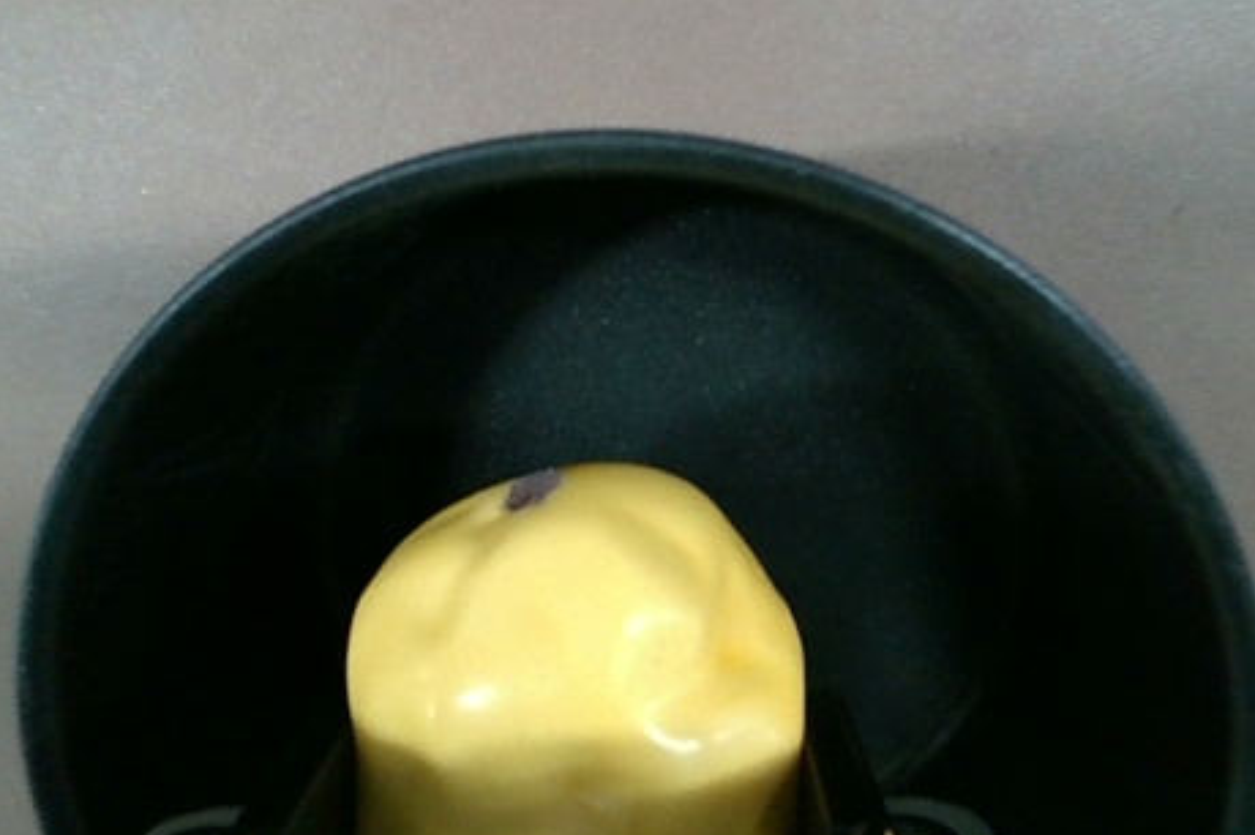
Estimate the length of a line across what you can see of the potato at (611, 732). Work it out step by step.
Actual span ≈ 5.7 cm
Edges: (356, 732), (800, 732)
Span in the image = 800 - 356 = 444 px
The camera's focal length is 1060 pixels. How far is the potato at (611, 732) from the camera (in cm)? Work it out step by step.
Distance = focal length * actual span / span in the image = 1060 * 5.7 / 444 = 13.6 cm
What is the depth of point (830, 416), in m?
0.211
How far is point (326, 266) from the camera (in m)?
0.156
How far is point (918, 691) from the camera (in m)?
0.221
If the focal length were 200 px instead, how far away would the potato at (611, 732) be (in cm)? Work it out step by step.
Distance = focal length * actual span / span in the image = 200 * 5.7 / 444 = 2.6 cm
